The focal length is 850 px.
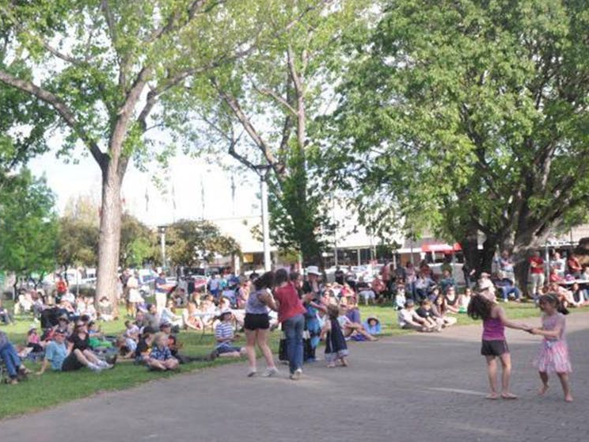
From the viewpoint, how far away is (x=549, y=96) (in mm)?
28973

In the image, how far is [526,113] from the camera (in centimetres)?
2694

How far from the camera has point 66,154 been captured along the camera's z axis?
29168 millimetres

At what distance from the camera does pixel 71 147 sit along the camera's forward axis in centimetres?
2923

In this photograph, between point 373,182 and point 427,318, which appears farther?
point 373,182

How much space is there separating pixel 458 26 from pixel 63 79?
12880 mm

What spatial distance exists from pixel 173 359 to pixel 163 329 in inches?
23.5

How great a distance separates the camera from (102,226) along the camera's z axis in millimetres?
28731

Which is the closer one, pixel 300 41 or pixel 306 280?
pixel 306 280

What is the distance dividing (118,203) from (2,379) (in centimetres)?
1521

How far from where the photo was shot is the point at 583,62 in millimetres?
26582

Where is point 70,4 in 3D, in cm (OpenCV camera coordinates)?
(-714, -689, 2711)

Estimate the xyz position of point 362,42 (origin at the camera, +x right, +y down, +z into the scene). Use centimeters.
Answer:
(236, -615, 2934)

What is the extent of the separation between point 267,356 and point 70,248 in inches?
2018

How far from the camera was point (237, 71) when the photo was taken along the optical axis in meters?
35.5

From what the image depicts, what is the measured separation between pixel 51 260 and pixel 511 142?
34005 millimetres

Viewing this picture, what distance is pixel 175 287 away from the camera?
32.1 metres

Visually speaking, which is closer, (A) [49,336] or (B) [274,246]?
(A) [49,336]

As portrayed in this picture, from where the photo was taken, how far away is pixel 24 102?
29.9m

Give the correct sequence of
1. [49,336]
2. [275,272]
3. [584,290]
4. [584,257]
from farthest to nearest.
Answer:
[584,257] > [584,290] > [49,336] > [275,272]

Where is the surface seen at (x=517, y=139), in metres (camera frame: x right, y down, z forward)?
(7.00, -2.57, 26.77)

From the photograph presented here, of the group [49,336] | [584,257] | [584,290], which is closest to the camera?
[49,336]

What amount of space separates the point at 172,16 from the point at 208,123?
13977 mm
